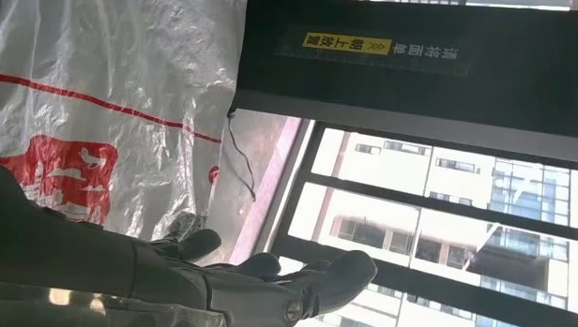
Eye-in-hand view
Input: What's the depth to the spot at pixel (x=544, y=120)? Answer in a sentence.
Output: The camera sees the spot at pixel (x=544, y=120) at a depth of 35.9 cm.
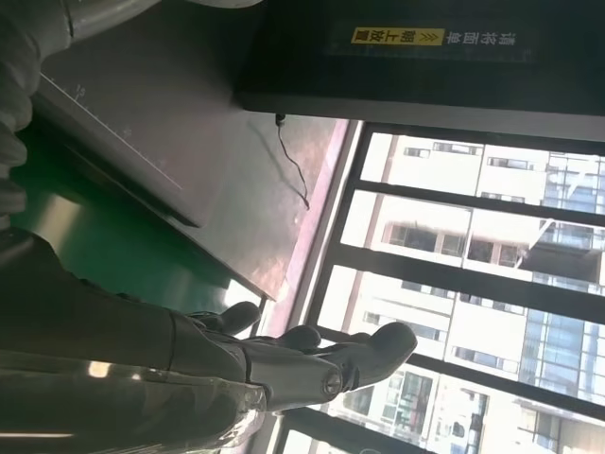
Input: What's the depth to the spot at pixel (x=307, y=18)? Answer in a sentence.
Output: The camera sees the spot at pixel (x=307, y=18) at a depth of 45.8 cm.
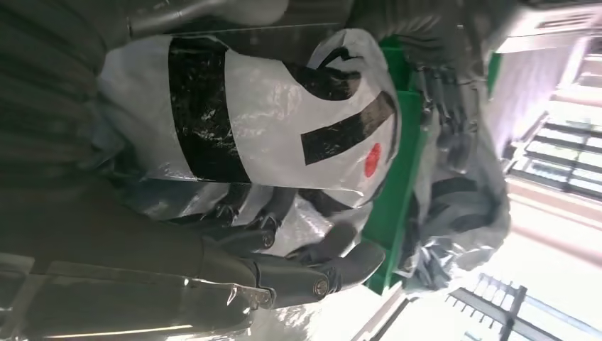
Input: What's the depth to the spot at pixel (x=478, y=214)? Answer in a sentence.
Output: The camera sees the spot at pixel (x=478, y=214) at a depth of 31.1 cm.
